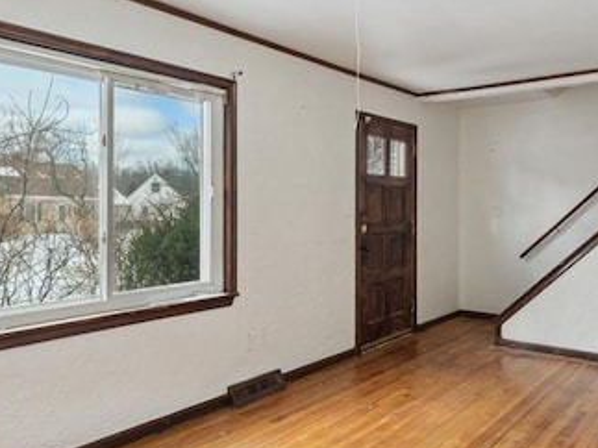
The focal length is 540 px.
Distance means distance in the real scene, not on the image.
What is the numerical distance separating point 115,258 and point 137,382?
74 centimetres

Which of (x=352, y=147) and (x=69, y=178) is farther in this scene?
(x=352, y=147)

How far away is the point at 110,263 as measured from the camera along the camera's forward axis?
3.31 metres

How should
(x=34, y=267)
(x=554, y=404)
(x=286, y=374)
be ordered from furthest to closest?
(x=286, y=374) → (x=554, y=404) → (x=34, y=267)

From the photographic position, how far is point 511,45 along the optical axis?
3925 mm

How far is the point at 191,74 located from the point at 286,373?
230cm

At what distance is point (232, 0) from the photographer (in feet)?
10.8

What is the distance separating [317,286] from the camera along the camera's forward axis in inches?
179

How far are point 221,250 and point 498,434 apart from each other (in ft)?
7.00

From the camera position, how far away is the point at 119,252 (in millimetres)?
3363

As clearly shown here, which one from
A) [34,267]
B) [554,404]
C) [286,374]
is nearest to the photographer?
[34,267]

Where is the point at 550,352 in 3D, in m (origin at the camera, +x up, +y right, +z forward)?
(-1.17, 2.30, 4.71)

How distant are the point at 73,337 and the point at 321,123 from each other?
2512 millimetres

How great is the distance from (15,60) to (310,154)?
218 cm

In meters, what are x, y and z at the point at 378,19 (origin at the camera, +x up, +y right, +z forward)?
(1.34, 0.53, 3.50)

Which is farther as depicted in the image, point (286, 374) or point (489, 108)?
point (489, 108)

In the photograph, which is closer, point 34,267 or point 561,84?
point 34,267

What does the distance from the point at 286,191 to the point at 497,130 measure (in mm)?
3285

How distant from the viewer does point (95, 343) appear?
3.15 meters

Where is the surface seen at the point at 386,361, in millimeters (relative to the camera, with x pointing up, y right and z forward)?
(-1215, 785, 4752)

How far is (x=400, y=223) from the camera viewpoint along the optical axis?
557cm

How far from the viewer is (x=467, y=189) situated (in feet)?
21.4

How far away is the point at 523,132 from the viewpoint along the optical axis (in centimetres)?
604
